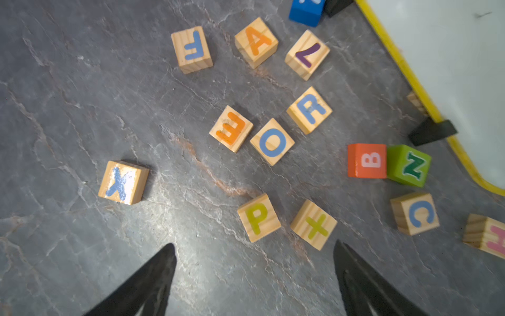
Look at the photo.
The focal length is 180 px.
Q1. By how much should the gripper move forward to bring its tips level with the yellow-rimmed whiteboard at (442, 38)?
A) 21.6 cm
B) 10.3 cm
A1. B

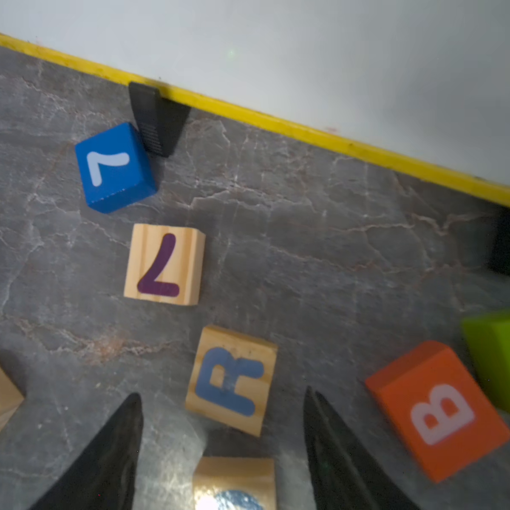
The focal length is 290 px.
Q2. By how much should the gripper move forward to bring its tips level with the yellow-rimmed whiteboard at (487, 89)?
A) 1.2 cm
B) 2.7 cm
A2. B

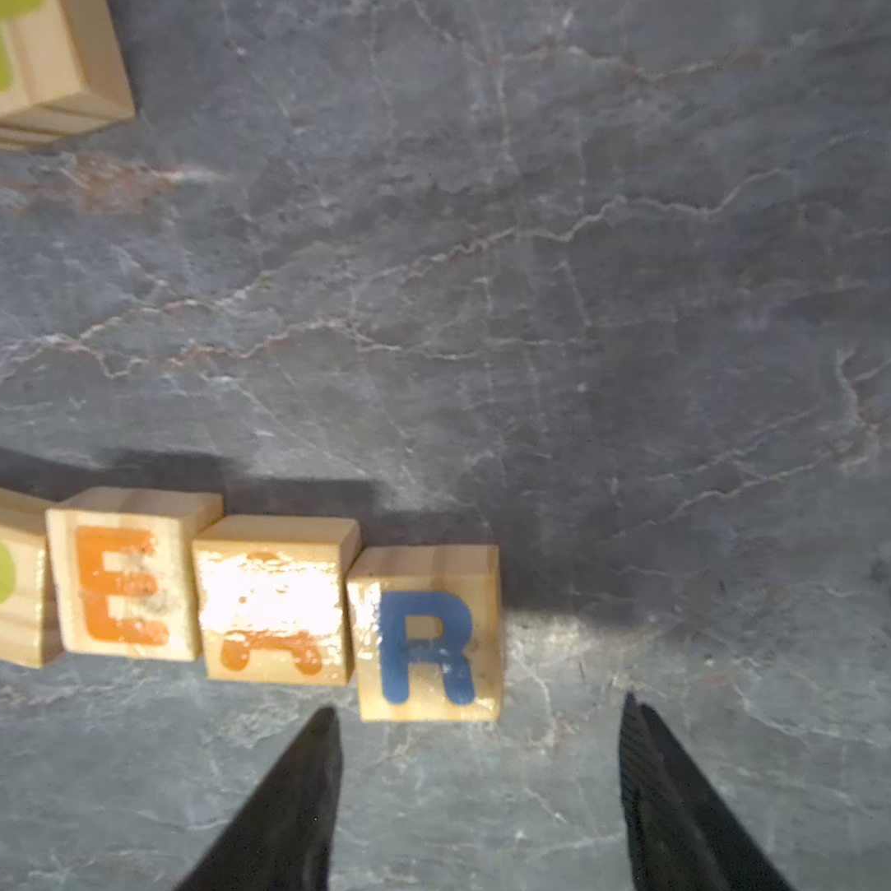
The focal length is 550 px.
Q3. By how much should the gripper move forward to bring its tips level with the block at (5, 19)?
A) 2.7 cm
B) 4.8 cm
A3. B

